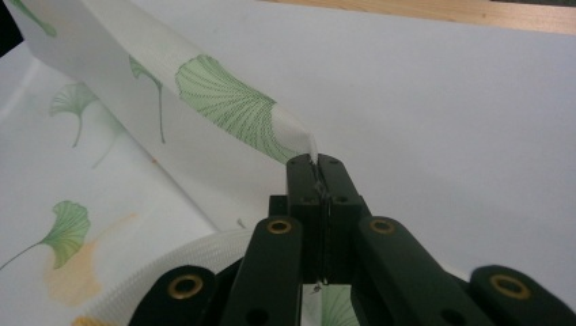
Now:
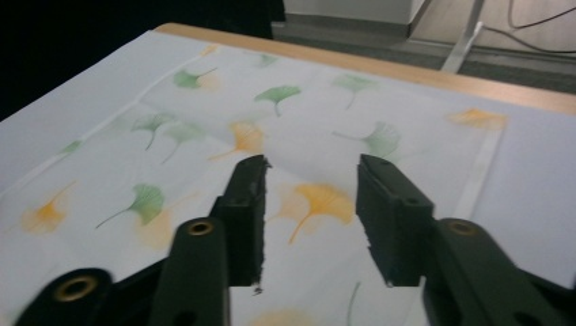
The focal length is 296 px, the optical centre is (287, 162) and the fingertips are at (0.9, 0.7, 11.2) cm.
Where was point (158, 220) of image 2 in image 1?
[77, 260]
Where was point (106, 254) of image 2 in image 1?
[4, 318]
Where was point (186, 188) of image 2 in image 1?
[119, 206]
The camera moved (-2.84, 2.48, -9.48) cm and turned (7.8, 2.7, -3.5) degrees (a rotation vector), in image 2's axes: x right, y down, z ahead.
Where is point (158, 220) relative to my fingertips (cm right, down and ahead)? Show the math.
In image 1: (77, 260)
Lens distortion: small
Corrected for the turn = (77, 260) rotated by (-7.8, -2.7, 3.5) degrees = (35, 297)
Disparity in x = 35 - 158 = -123 px
Pixels from centre = 35 - 287 = -252 px
Depth = (focal length * move right - pixels from centre * move ahead) / disparity = (296 * (-2.84) - (-252) * (-9.48)) / (-123) = (-840.64 - 2388.96) / (-123) = -3229.6 / (-123) = 26.3 cm
Right of the camera = (x - centre x) * depth / focal length = (158 - 287) * 26.3 / 296 = -11.5 cm
Down from the camera = (y - centre y) * depth / focal length = (220 - 162) * 26.3 / 296 = 5.2 cm
Offset = (right, down, depth) - fingertips = (-11.5, 5.2, 26.3) - (0.9, 0.7, 11.2) = (-12.4, 4.5, 15.1) cm
Would the fingertips close on that exact spot? no
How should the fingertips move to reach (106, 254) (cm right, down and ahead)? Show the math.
In image 1: (4, 318)
Lens distortion: small
Corrected for the turn = (4, 318) rotated by (-7.8, -2.7, 3.5) degrees = (-62, 363)
Disparity in x = -62 - 106 = -168 px
Pixels from centre = -62 - 287 = -349 px
Depth = (focal length * move right - pixels from centre * move ahead) / disparity = (296 * (-2.84) - (-349) * (-9.48)) / (-168) = (-840.64 - 3308.52) / (-168) = -4149.16 / (-168) = 24.7 cm
Right of the camera ≈ -15.2 cm
Down from the camera ≈ 7.8 cm
Offset = (right, down, depth) - fingertips = (-15.2, 7.8, 24.7) - (0.9, 0.7, 11.2) = (-16.1, 7.1, 13.5) cm
Would the fingertips close on that exact spot? no
